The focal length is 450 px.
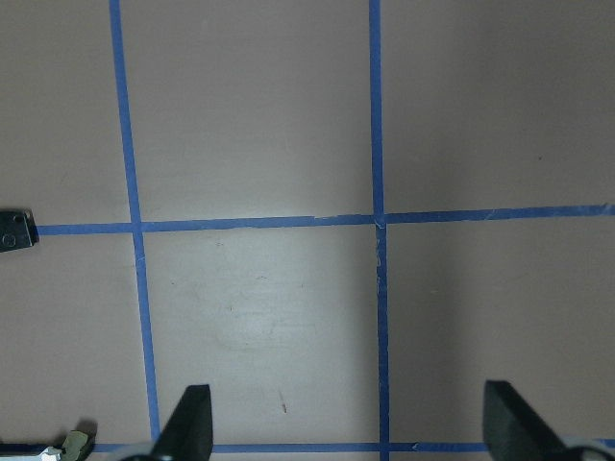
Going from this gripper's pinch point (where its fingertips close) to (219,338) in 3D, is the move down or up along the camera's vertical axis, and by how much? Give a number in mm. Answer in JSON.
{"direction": "down", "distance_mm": 51}

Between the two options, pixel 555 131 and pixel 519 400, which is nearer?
pixel 519 400

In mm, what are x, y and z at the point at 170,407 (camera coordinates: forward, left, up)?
(470, 147, -185)

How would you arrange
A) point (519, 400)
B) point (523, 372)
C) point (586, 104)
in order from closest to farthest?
point (519, 400) < point (586, 104) < point (523, 372)

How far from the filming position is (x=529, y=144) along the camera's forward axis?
16.26 inches

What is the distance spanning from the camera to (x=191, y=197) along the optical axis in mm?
436

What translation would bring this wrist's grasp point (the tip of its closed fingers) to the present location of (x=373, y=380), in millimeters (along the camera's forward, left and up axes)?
(294, -52, -94)

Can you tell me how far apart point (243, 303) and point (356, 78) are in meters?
0.244

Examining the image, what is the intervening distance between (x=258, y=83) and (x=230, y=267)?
0.590 ft

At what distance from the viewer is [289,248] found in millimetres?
438

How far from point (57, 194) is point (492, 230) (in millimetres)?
427

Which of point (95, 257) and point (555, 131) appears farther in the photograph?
point (95, 257)

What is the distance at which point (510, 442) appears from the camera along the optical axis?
0.125m

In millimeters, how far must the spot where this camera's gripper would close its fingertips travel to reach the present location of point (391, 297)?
289

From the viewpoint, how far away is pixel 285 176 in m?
0.428

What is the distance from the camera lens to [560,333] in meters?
0.438

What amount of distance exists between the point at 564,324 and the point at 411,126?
0.245 metres

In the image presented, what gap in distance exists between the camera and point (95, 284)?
454 mm

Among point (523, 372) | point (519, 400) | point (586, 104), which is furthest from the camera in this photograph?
point (523, 372)

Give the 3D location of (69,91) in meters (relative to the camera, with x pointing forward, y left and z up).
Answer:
(0.426, 0.230, 0.135)

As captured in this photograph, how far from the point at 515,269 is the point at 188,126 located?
34.3 centimetres

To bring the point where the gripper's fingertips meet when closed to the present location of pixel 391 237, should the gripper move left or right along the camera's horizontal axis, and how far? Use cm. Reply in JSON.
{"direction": "right", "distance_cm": 6.7}

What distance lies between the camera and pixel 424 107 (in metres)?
0.413

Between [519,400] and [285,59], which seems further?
[285,59]

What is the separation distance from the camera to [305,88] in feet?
1.363

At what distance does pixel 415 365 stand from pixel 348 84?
0.283 metres

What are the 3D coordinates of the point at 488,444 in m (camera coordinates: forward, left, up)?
(0.141, -0.057, -0.067)
